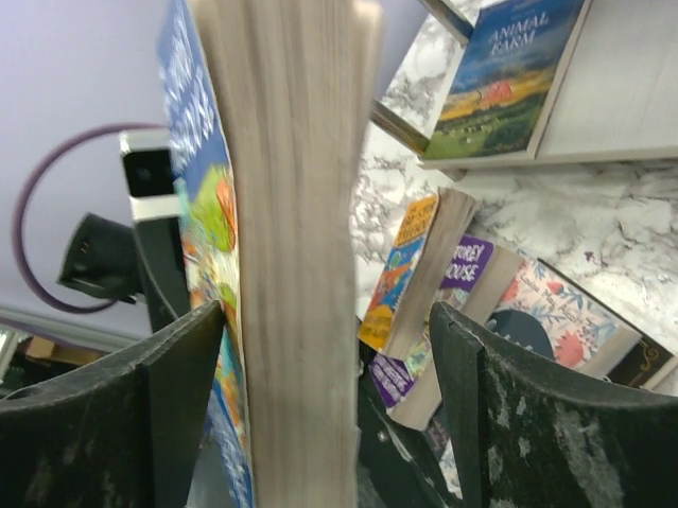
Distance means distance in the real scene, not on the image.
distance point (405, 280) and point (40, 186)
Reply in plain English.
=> The distance of point (405, 280) from point (40, 186) is about 0.592m.
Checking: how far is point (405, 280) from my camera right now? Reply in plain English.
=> The camera is separated from point (405, 280) by 0.479m.
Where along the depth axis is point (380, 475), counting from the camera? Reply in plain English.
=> Seen from the camera, point (380, 475) lies at a depth of 0.473m.
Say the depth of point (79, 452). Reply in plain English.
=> The distance from the camera to point (79, 452) is 0.068m.
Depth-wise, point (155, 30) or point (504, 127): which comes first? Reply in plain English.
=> Between point (155, 30) and point (504, 127), the one that comes first in depth is point (504, 127).
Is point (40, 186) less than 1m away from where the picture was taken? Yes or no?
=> yes
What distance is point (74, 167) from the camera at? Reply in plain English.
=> Relative to the camera, point (74, 167) sits at a depth of 0.663m.
